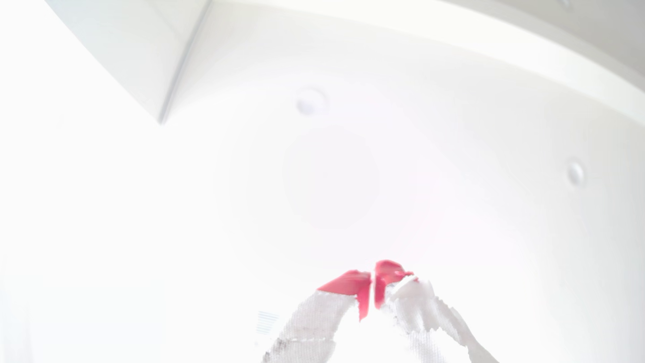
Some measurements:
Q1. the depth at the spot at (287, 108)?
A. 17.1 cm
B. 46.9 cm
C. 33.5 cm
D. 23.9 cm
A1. C

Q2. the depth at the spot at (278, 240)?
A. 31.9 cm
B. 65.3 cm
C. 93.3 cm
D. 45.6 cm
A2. A

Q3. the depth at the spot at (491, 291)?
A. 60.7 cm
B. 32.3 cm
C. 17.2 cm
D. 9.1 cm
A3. B

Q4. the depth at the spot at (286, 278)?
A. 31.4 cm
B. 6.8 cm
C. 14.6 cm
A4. A

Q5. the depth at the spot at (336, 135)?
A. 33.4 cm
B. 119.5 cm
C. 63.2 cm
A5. A

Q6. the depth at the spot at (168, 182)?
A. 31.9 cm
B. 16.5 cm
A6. A

